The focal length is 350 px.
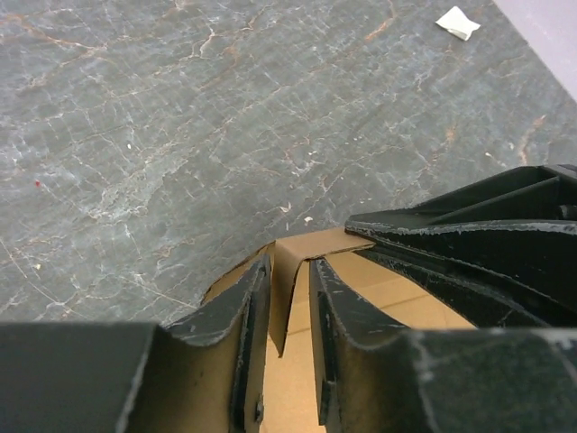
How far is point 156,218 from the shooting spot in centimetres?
31.0

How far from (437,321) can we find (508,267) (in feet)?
0.85

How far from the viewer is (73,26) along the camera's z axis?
13.99 inches

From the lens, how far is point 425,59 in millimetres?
481

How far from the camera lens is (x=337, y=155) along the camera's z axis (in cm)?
38.5

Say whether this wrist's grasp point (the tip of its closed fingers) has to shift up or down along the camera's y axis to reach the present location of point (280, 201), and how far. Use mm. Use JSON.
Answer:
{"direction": "up", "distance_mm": 35}

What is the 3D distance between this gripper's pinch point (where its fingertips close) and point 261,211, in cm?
19.3

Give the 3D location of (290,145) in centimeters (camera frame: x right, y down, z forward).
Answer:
(-0.4, -7.6, 37.4)

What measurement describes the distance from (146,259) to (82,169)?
100mm

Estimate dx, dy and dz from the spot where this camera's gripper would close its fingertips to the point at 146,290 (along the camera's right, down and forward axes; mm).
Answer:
(-118, 41, 138)

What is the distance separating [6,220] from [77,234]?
53 mm

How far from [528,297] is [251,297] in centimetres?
7.4

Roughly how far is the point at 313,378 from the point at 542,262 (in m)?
0.24

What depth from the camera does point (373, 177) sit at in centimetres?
38.7

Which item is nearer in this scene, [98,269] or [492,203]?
[492,203]

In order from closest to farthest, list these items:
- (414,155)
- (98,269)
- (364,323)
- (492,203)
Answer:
(364,323)
(492,203)
(98,269)
(414,155)

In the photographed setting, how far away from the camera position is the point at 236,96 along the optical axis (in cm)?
37.8

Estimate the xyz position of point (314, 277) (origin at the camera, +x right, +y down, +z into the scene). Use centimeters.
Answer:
(0.7, 2.1, 12.4)

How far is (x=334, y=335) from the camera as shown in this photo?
0.07m

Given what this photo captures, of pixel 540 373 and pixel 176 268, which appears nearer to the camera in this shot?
pixel 540 373

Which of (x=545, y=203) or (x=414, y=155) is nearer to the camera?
(x=545, y=203)

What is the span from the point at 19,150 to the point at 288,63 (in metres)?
0.28

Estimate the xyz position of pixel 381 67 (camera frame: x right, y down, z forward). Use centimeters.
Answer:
(11.3, -19.3, 45.3)

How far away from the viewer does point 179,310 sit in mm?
289

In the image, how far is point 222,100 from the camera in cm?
37.1

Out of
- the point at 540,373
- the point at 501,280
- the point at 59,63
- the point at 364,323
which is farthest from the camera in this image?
the point at 59,63

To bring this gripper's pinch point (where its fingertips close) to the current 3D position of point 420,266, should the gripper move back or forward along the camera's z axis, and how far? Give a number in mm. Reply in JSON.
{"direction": "back", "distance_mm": 25}
